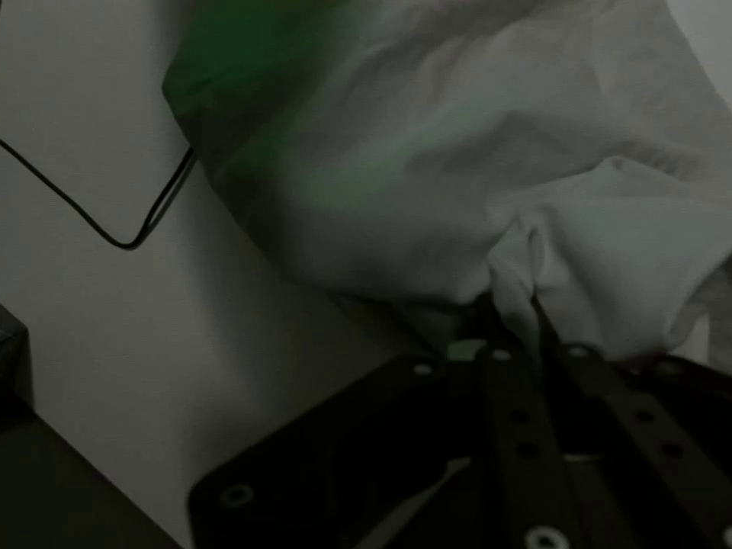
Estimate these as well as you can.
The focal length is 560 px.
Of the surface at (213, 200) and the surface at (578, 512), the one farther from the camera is the surface at (213, 200).
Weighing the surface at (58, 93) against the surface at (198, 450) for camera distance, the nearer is the surface at (58, 93).
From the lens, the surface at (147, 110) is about thirty-seven centimetres away.
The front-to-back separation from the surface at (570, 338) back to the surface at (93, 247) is thirty-one centimetres.
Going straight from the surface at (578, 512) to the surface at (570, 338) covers eight centimetres.
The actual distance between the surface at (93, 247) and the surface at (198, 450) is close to twenty centimetres.
